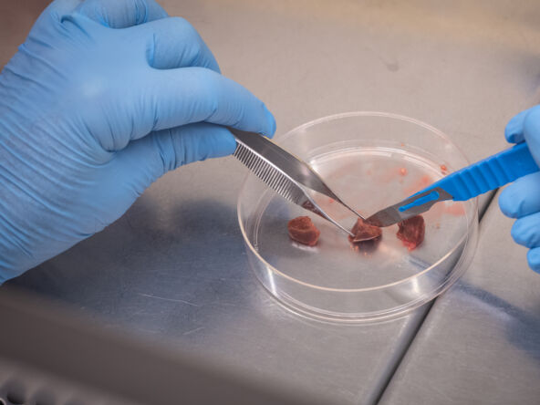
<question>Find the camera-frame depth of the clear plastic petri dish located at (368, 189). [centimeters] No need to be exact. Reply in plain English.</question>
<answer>The clear plastic petri dish located at (368, 189) appears at a camera distance of 33 centimeters.</answer>
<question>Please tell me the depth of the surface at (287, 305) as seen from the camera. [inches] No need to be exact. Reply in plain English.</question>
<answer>The estimated depth of the surface at (287, 305) from the camera is 11 inches.</answer>
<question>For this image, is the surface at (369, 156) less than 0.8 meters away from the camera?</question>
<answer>Yes.</answer>
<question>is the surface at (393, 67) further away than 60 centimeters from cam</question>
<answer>No.</answer>
